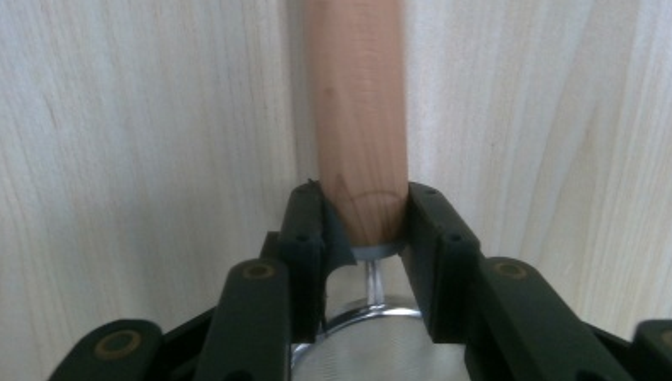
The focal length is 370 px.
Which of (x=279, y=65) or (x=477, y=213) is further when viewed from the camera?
(x=477, y=213)

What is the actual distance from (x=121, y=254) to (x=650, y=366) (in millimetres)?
131

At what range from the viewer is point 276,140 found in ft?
0.365

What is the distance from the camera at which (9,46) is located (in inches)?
3.61

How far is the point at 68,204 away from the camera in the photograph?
0.359 ft

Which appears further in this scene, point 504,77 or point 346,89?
point 504,77

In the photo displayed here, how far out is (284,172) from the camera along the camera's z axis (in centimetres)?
11.5

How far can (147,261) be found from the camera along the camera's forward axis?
0.119 m

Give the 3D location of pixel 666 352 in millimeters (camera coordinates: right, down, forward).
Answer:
(49, 24, 55)

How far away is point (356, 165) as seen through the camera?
89mm

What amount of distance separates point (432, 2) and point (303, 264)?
0.257 ft

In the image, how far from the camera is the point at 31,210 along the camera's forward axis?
10.9 centimetres

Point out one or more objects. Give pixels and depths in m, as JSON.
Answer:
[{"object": "round wooden handle", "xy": [356, 102], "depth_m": 0.084}]

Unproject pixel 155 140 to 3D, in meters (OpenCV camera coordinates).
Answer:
(-0.052, -0.015, 0.106)

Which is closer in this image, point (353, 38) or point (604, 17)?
point (353, 38)

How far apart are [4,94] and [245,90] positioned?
0.063 m

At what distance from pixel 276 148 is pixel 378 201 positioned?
38 mm

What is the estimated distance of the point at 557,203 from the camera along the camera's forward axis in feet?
0.429
